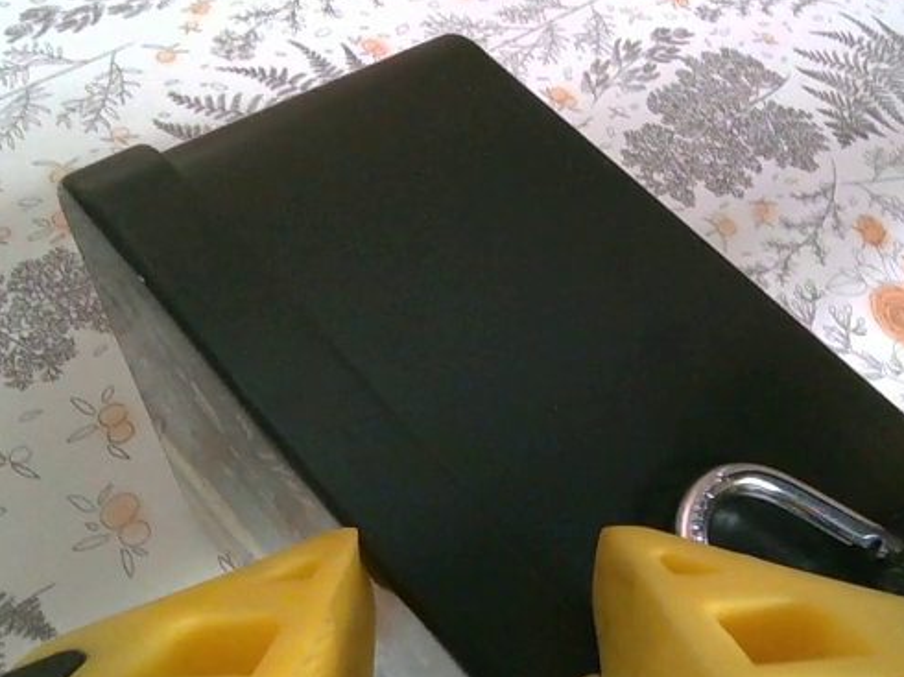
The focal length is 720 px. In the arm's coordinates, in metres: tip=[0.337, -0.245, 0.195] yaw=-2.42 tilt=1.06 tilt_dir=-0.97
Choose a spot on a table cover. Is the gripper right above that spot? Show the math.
Table cover: pixel (869, 139)
Where the gripper would land: (518, 564)
Offset right in the picture ≈ 0.268 m
Offset up in the picture ≈ 0.313 m
Picture right, in the arm's axes = (cos(yaw), sin(yaw)) = (cos(-2.42), sin(-2.42)) = (-0.751, -0.661)
Picture up, in the arm's axes = (-sin(yaw), cos(yaw)) = (0.661, -0.751)
Move = offset right × picture right + offset up × picture up = 0.268 × (-0.751, -0.661) + 0.313 × (0.661, -0.751) = (0.006, -0.412) m
Target = tip + move = (0.337, -0.245) + (0.006, -0.412) = (0.343, -0.657) m
Length of the move = √(0.006² + (-0.412)²) = 0.412 m
Lined up (within 0.02 m)? 0.412 ≥ 0.02, so no
